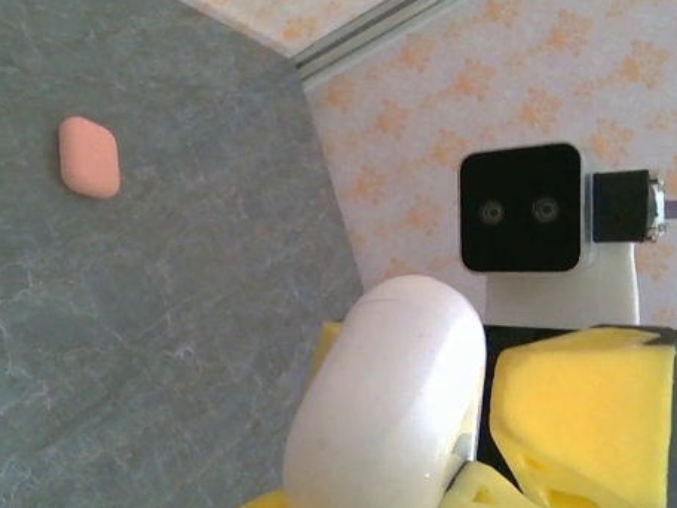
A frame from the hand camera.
So how much further back is point (671,392) than the white pebble-shaped charging case at (386,398), then? Answer: roughly 3.4cm
Distance of the coral-pink case at (89,158) from the lens? Answer: roughly 43.9cm
In terms of distance from the camera, does point (262,115) exceed point (12,453)? Answer yes or no. Answer: yes
What distance separates the white pebble-shaped charging case at (386,398) from the coral-pink case at (89,158)? Answer: roughly 42.4cm
At what distance from the camera does point (509,498) appear? Answer: roughly 7.5cm
Depth to point (281,121), please. Answer: roughly 74.9cm
